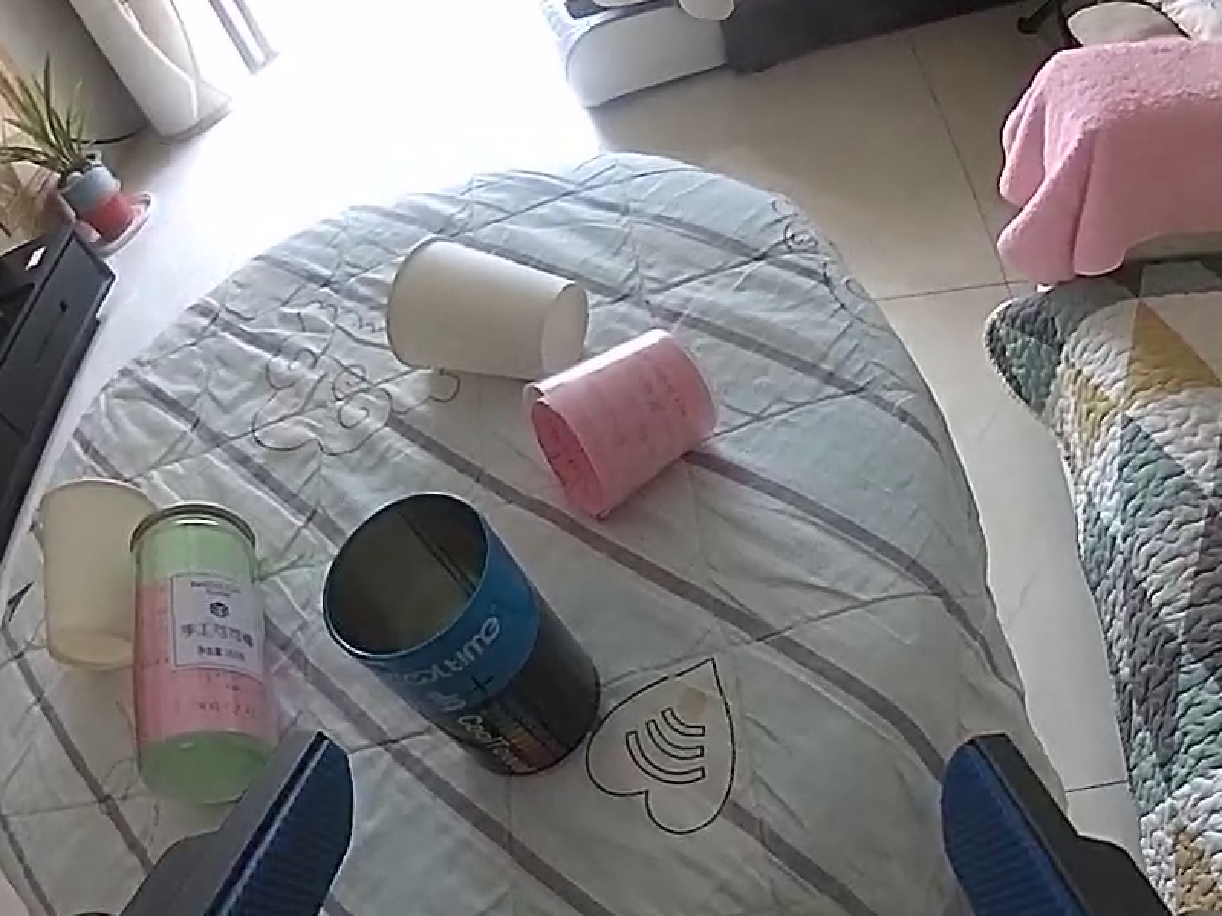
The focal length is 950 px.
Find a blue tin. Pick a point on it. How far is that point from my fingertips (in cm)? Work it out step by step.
Where the fingertips would meet: at (650, 766), depth ≈ 12.9 cm
Blue tin: at (458, 632), depth ≈ 29.3 cm
Forward = object depth − fingertip depth = 29.3 − 12.9 = 16.4 cm
Right of the fingertips ≈ -5.9 cm
Down from the fingertips ≈ 0.3 cm
Total distance = √(forward² + right² + down²) = √(16.4² + (-5.9)² + 0.3²) = 17.4 cm
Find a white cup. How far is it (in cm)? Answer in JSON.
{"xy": [485, 308], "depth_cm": 45.9}
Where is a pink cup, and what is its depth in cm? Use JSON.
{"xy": [618, 422], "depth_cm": 39.8}
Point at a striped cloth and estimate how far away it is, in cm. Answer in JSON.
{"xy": [814, 438], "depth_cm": 42.8}
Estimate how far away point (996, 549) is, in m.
1.143
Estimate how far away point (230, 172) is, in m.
2.235
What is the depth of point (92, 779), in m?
0.422
